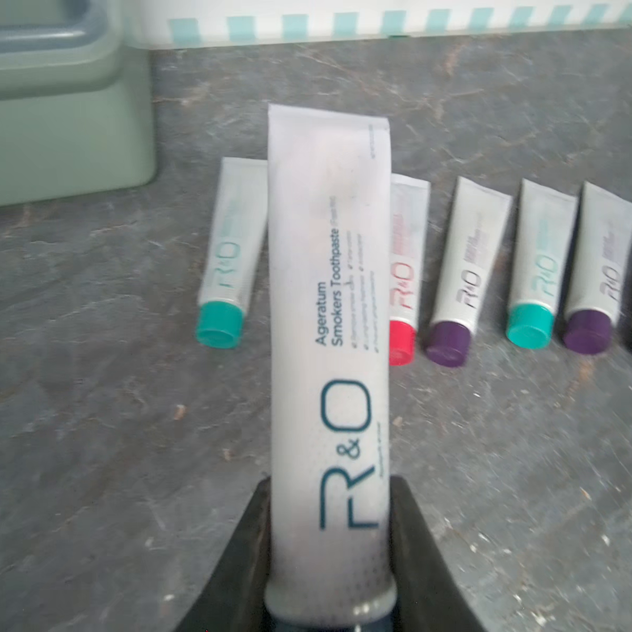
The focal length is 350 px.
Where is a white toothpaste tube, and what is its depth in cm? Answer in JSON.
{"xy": [331, 586], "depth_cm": 7.0}
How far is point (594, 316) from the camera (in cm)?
24.9
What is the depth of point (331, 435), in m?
0.078
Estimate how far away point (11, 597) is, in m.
0.181
